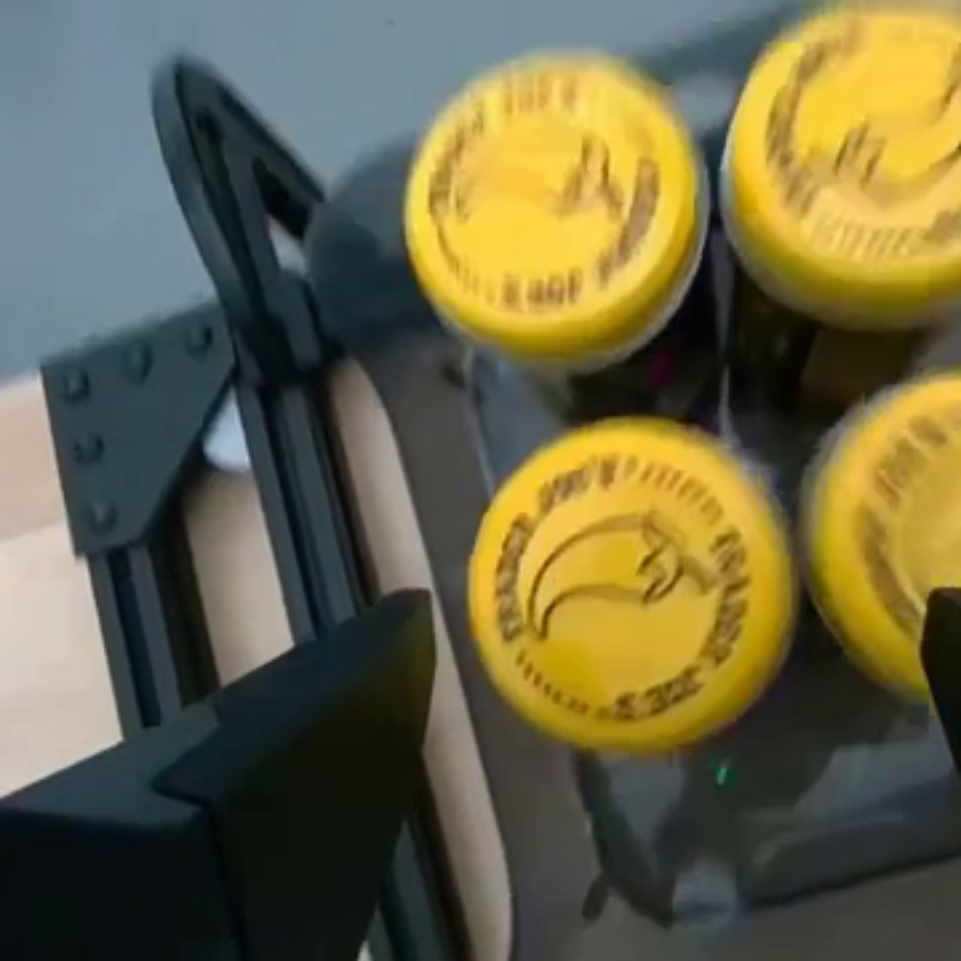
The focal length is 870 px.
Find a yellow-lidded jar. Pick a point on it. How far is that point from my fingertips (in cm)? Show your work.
Where the fingertips would meet: pixel (675, 640), depth ~ 11.0 cm
Yellow-lidded jar: pixel (631, 564), depth ~ 12.1 cm
Forward = object depth - fingertip depth = 12.1 - 11.0 = 1.1 cm
Right of the fingertips ~ -0.5 cm
Down from the fingertips ~ -0.9 cm
Total distance = sqrt(forward**2 + right**2 + down**2) = sqrt(1.1**2 + (-0.5)**2 + (-0.9)**2) = 1.5 cm
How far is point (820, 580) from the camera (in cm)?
12.1
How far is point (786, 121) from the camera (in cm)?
12.3
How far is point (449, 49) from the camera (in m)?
1.15
